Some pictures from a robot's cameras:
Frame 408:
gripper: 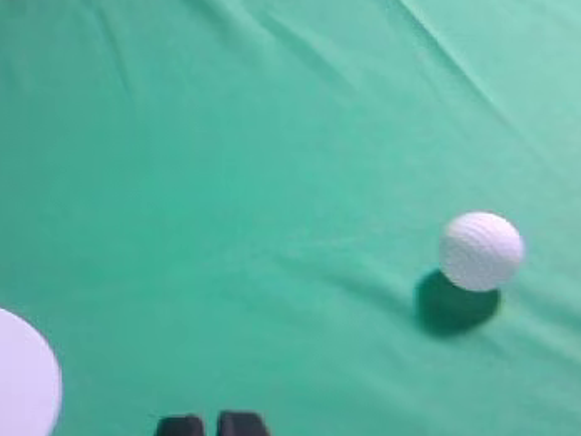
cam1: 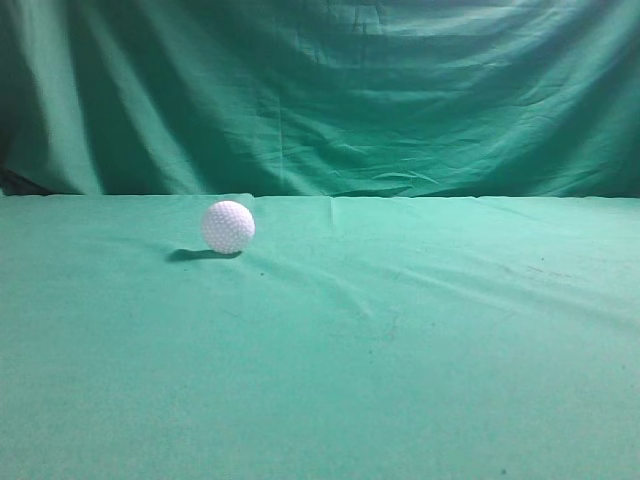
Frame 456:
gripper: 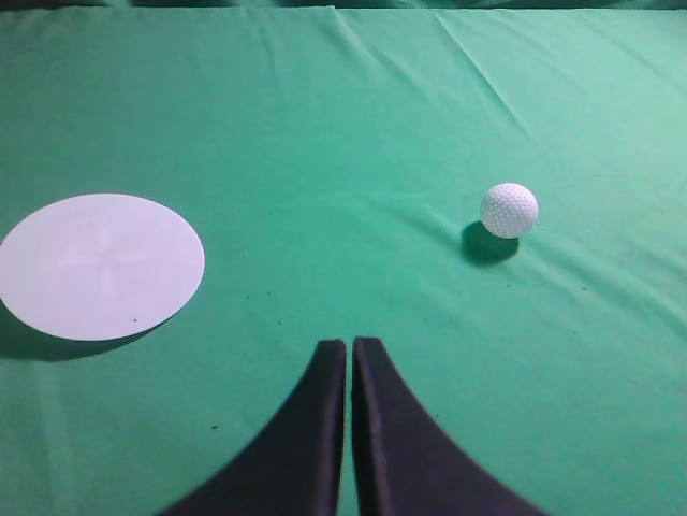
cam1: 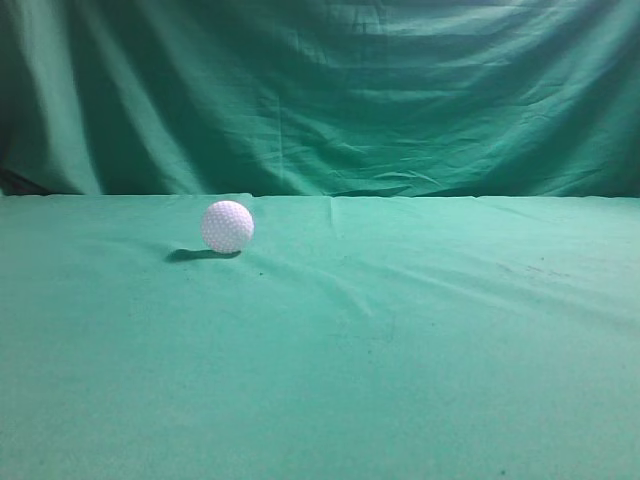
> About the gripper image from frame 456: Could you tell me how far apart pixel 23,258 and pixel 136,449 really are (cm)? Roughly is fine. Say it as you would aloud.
fourteen centimetres
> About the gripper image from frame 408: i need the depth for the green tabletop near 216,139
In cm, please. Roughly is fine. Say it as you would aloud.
fifty-two centimetres
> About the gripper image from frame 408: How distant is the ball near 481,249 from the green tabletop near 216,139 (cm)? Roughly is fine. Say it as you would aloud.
nineteen centimetres
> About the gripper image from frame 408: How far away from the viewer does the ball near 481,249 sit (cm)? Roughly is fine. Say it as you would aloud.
forty-one centimetres
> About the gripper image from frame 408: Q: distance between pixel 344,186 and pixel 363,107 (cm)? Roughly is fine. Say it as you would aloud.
eight centimetres
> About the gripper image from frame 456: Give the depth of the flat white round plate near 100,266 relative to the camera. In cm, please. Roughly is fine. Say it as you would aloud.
thirty-three centimetres
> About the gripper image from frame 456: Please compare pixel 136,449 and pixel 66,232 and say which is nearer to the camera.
pixel 136,449
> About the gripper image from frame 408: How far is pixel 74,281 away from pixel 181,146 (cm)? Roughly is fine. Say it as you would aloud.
thirteen centimetres
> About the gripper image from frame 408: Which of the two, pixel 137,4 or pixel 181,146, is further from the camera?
pixel 137,4
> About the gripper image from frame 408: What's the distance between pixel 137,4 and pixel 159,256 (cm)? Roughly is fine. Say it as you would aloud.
twenty-nine centimetres
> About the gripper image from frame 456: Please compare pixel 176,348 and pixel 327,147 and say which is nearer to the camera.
pixel 176,348
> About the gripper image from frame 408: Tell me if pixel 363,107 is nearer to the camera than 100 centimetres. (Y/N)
Y
